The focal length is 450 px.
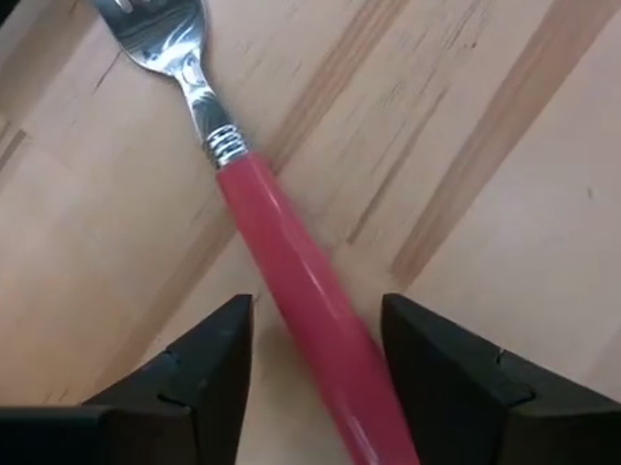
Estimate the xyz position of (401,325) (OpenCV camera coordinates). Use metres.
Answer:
(0.019, 0.019, 0.094)

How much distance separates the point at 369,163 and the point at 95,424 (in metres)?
0.089

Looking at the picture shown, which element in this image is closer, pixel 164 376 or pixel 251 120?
pixel 164 376

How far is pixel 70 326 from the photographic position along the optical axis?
4.41 inches

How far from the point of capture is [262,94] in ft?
0.374

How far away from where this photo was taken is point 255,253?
10.6 cm

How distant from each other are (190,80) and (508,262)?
9.0cm

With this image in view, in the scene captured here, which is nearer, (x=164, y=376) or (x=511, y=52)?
(x=164, y=376)

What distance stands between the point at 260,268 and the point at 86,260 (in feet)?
0.156

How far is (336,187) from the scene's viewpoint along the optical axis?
0.111m

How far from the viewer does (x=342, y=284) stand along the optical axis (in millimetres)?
108

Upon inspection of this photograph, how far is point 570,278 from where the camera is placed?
105 millimetres

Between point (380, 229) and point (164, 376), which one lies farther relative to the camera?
point (380, 229)

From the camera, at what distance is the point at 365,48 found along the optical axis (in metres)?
0.113

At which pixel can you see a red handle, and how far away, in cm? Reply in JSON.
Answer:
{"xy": [314, 323], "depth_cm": 10.0}

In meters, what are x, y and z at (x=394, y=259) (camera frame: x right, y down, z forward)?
(0.020, 0.006, 0.108)

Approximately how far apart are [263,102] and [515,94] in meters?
0.061

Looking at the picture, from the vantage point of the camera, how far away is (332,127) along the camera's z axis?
112 mm
